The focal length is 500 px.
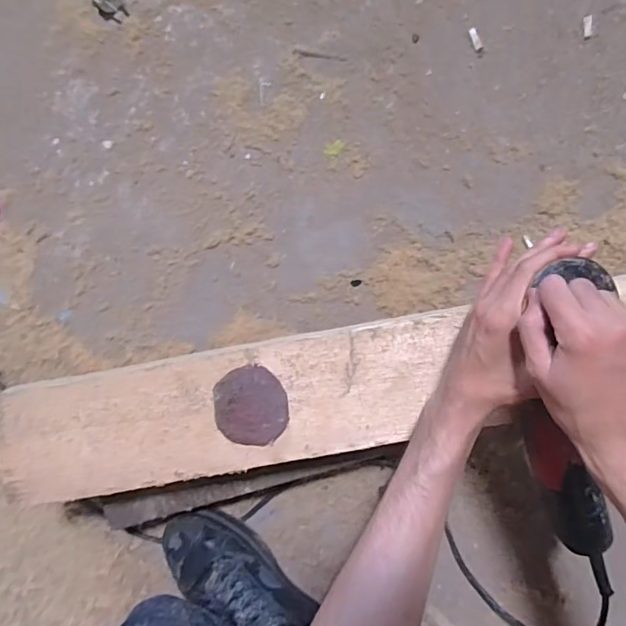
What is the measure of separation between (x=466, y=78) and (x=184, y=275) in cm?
44.8

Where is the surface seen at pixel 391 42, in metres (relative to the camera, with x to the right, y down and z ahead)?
(0.104, -0.355, 0.642)

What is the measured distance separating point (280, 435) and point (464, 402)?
0.678 ft

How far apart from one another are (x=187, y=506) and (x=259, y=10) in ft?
2.109

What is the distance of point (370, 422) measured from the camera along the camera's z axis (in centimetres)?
50.7

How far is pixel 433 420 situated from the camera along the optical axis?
1.315 feet

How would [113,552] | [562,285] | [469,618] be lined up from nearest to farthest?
[562,285] → [469,618] → [113,552]

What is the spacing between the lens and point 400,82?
25.33 inches

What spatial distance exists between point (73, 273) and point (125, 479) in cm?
29.1

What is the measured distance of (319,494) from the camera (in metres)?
0.629

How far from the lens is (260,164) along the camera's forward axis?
658mm

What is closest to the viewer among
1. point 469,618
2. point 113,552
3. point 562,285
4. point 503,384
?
point 562,285

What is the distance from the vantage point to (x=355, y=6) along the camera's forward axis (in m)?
0.641

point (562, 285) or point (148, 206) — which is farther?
point (148, 206)

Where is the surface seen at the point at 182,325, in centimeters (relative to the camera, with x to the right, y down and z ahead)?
(-16.8, 1.5, 66.1)

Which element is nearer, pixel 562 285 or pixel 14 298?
pixel 562 285

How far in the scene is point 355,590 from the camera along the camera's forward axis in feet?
1.083

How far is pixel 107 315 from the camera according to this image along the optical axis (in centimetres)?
66.9

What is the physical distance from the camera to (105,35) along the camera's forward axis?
0.683 m

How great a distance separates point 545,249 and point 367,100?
0.366m

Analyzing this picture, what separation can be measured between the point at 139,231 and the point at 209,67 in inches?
9.34

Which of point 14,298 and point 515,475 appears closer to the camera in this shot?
point 515,475

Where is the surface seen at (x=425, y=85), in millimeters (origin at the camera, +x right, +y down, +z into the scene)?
(148, -300, 639)
